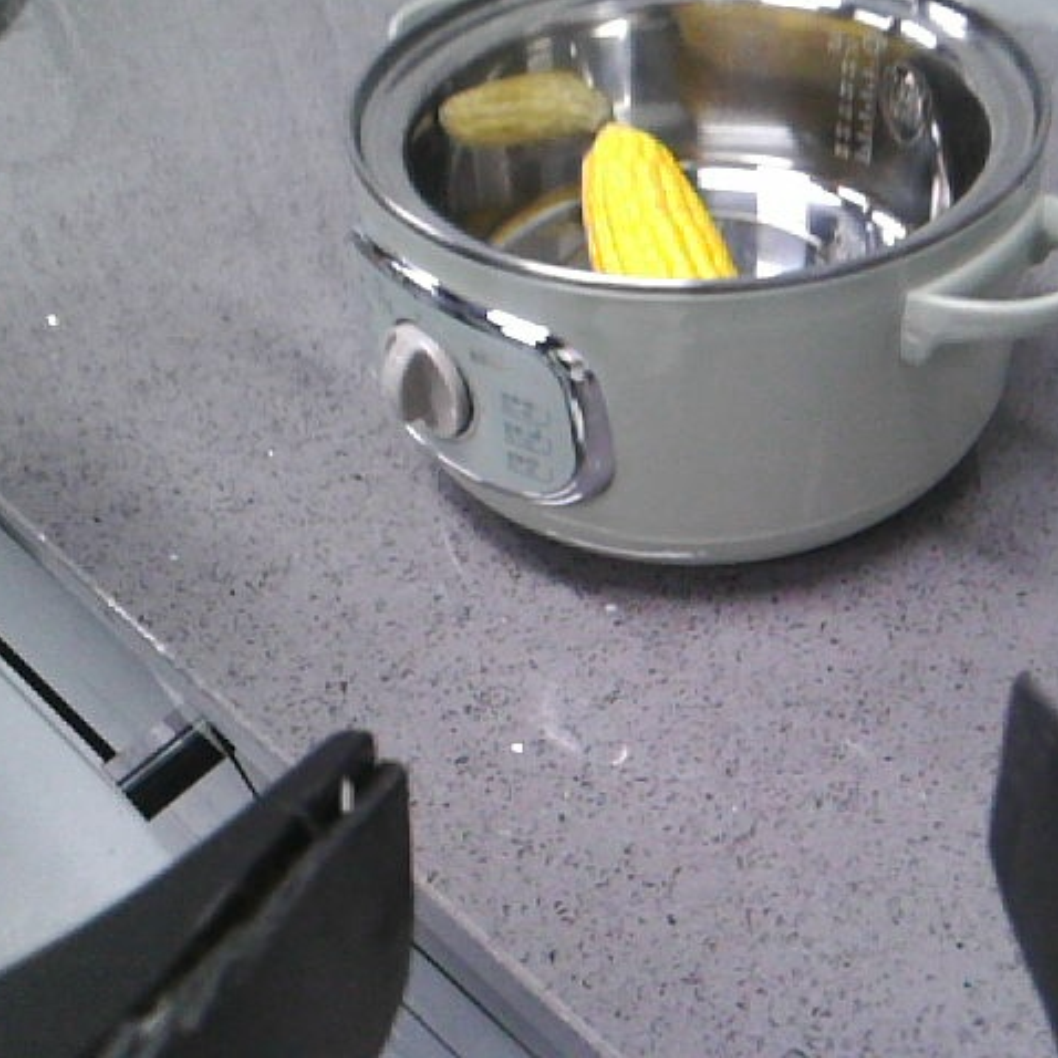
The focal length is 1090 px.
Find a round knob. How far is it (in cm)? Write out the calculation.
Position in the image: (426, 388)
Edges: (388, 332), (457, 435)
Size in the image = sqrt((457 - 388)^2 + (435 - 332)^2) = 124 px
Real size ≈ 4.0 cm
Depth = focal length * real size / size in the image = 1090 * 4.0 / 124 = 35.2 cm
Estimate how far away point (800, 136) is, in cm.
46.3
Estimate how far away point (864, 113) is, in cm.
44.2
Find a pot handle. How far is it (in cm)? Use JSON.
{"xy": [937, 317], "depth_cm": 31.3}
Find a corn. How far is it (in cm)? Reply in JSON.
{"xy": [550, 105], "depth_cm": 44.7}
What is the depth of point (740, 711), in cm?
36.0
